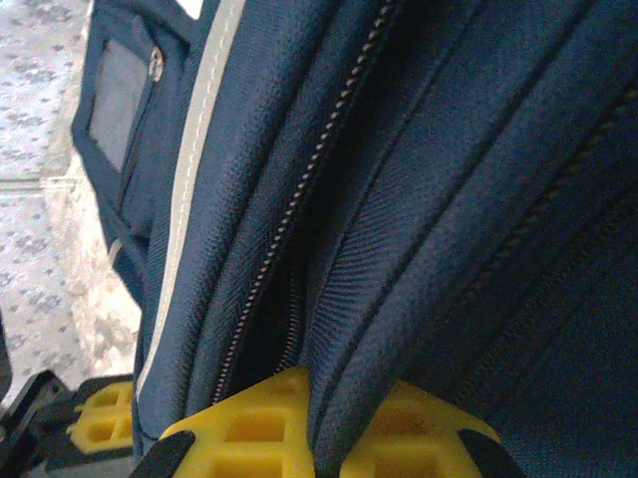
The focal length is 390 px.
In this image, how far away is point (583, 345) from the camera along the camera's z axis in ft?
0.274

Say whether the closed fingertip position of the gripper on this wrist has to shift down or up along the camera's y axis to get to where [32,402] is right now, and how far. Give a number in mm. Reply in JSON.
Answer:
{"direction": "down", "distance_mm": 45}

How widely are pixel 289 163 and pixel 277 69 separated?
0.015m

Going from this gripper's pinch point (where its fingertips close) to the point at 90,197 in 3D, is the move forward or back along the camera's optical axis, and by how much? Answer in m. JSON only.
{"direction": "forward", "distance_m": 0.448}

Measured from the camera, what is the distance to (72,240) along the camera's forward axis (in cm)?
63.7

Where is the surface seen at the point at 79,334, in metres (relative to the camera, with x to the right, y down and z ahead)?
(-0.429, 0.168, 0.686)

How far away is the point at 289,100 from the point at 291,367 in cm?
5.7

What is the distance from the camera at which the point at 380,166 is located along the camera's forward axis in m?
0.059

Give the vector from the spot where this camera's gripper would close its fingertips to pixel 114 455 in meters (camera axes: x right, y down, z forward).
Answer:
(-0.083, 0.051, 0.060)

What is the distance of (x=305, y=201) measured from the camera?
67 mm

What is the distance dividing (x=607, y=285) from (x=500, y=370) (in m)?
0.028

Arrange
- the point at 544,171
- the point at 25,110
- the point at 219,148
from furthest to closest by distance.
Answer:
1. the point at 25,110
2. the point at 219,148
3. the point at 544,171

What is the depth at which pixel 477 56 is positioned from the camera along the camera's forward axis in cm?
4.8

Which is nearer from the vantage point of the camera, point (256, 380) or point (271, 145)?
point (271, 145)

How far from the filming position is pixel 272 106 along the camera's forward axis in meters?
0.061

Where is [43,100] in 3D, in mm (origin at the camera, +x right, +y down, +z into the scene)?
(-422, -213, 587)

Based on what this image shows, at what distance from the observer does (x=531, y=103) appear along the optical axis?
0.044 metres

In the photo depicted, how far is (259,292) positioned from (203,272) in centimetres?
1.1

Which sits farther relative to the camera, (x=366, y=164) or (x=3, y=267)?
(x=3, y=267)

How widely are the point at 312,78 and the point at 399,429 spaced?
0.206 feet

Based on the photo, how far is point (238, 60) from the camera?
0.225ft

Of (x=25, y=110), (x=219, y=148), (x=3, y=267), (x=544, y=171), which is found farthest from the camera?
(x=3, y=267)

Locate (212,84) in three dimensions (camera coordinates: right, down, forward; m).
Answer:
(-0.021, -0.031, 0.076)

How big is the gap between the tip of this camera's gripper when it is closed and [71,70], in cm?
64.1

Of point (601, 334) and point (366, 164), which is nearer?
point (366, 164)

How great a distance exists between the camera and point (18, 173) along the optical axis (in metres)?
0.748

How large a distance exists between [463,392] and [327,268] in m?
0.047
